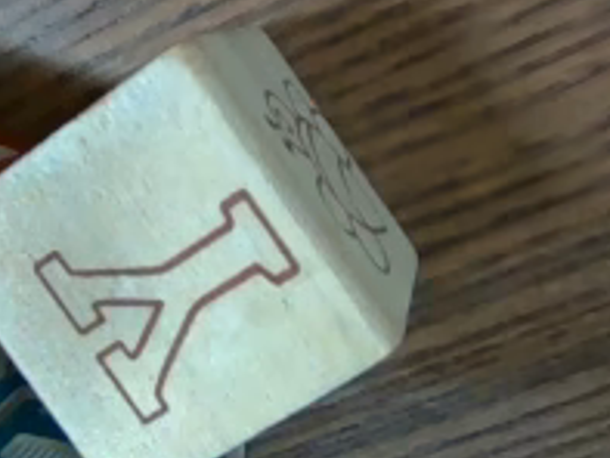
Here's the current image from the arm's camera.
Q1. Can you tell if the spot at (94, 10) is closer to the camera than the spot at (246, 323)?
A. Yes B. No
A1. B

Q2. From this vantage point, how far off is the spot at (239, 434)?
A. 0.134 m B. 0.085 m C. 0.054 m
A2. B

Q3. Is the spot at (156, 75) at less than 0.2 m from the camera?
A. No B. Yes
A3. B

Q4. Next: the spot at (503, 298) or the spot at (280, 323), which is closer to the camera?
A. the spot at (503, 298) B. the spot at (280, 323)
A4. B

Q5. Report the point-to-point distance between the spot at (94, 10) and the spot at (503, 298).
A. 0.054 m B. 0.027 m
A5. A

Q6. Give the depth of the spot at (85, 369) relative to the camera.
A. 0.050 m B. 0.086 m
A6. B

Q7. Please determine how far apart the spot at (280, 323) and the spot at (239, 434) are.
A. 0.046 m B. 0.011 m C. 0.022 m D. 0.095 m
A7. B

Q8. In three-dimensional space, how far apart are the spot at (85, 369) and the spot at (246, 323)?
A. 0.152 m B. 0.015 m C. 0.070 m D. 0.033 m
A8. B

